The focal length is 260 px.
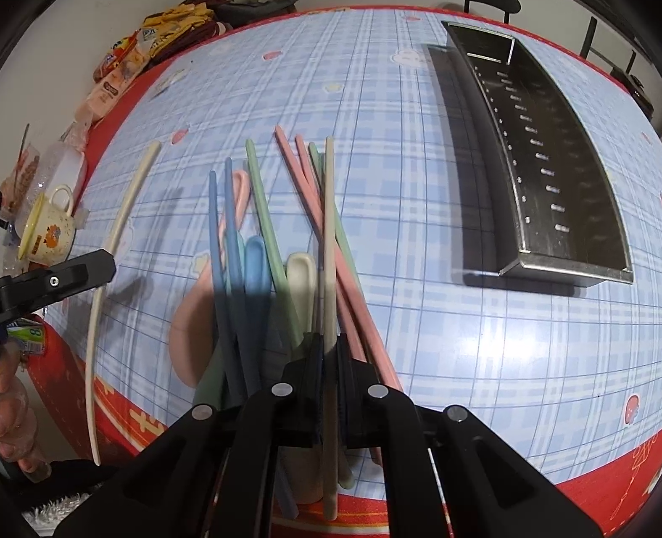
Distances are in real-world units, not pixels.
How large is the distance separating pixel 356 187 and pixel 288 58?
0.753 ft

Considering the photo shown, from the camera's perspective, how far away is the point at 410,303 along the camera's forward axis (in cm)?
13.2

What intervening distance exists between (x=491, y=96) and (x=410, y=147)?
4.64 inches

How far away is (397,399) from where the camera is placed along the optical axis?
0.240ft

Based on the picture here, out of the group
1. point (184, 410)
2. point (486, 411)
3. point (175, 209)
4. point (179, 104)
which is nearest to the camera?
point (486, 411)

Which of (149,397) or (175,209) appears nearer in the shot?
(149,397)

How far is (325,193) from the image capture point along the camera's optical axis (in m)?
0.154

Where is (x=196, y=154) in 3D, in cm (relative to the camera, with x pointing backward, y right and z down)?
(-20.5, -12.7, -10.9)

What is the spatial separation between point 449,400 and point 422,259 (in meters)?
0.078

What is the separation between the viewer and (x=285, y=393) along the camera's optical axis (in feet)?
0.245

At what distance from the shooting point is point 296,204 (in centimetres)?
16.3

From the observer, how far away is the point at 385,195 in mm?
153

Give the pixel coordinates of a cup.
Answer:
[48,229]

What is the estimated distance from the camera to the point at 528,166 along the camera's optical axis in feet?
0.453

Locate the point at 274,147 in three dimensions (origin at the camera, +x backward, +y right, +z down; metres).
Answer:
(-0.184, -0.044, -0.096)

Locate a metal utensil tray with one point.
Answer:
[539, 162]

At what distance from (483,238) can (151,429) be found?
0.891 ft

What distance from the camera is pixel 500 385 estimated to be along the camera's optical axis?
0.353ft

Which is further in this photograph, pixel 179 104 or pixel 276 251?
pixel 179 104
